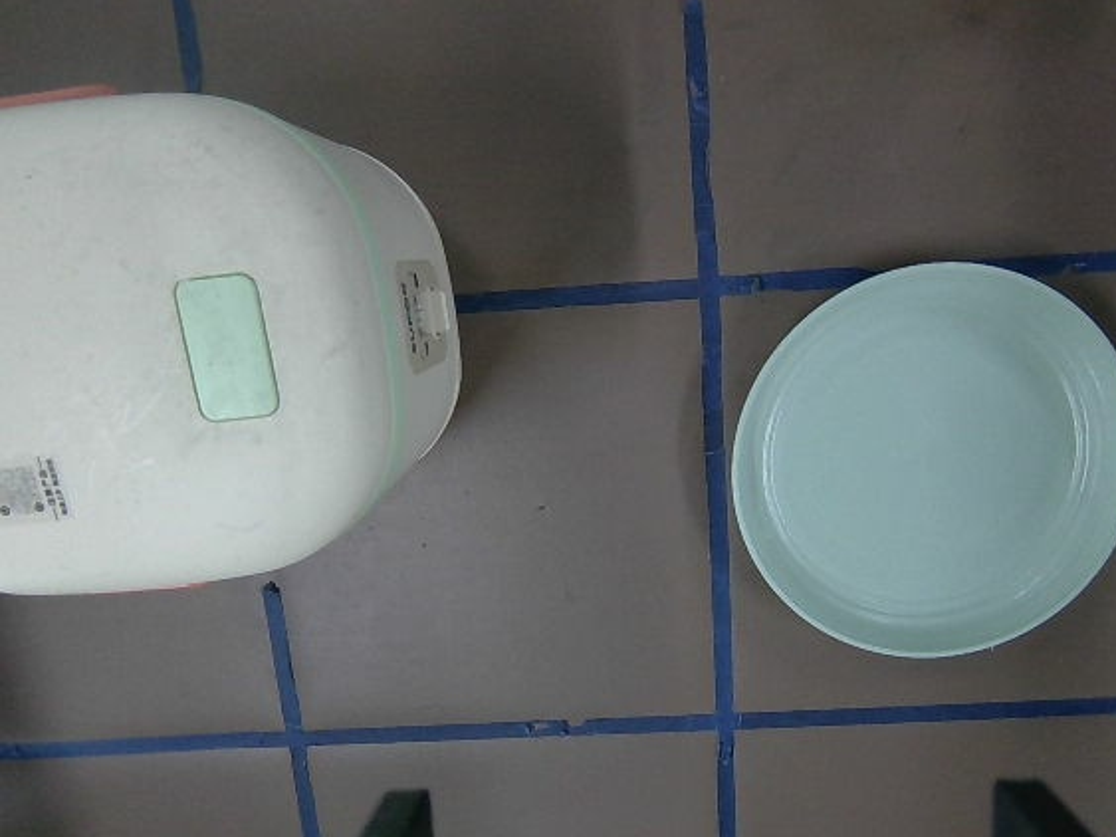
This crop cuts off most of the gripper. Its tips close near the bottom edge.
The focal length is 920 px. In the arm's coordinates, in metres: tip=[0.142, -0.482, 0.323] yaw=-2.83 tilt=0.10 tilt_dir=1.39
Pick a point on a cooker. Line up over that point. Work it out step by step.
Cooker: at (219, 354)
Spot straight below the gripper: (691, 471)
Gap right in the picture ≈ -0.150 m
Gap up in the picture ≈ 0.075 m
Picture right, in the arm's axes = (cos(yaw), sin(yaw)) = (cos(-2.83), sin(-2.83)) = (-0.952, -0.307)
Picture up, in the arm's axes = (-sin(yaw), cos(yaw)) = (0.307, -0.952)
Move = gap right × picture right + gap up × picture up = -0.150 × (-0.952, -0.307) + 0.075 × (0.307, -0.952) = (0.166, -0.025) m
Target = tip + move = (0.142, -0.482) + (0.166, -0.025) = (0.308, -0.507) m
Length of the move = √(0.166² + (-0.025)²) = 0.168 m
Lined up to begin with (within 0.02 m)? 0.168 ≥ 0.02, so no
